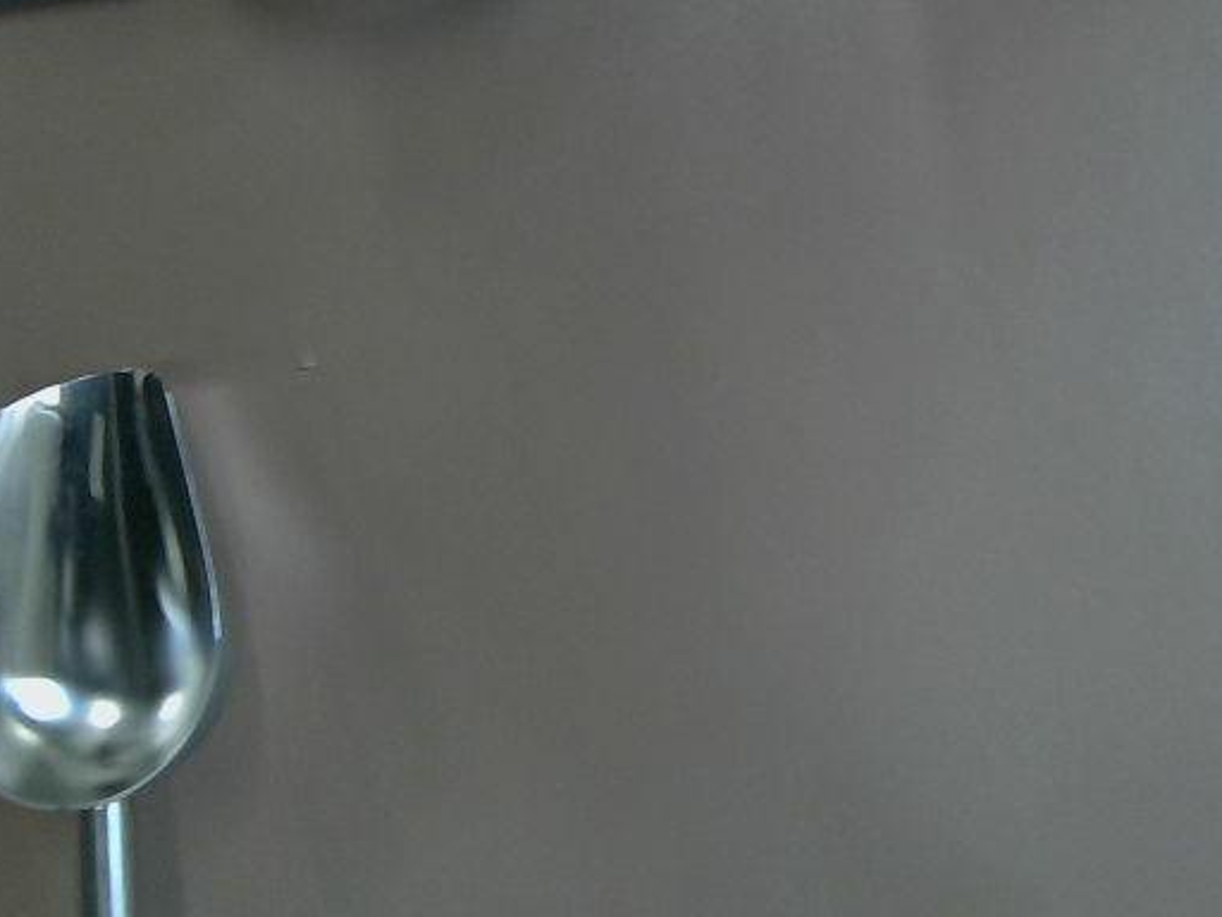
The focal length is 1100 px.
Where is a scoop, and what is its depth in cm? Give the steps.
Position in the image: (84, 624)
Opposite edges: (62, 808), (124, 371)
Span in the image = √((124 - 62)² + (808 - 371)²) = 441 px
Actual span ≈ 15.2 cm
Depth = focal length × actual span / span in the image = 1100 × 15.2 / 441 = 37.9 cm
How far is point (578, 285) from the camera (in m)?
0.395
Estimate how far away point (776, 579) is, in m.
0.386
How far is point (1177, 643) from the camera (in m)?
0.374
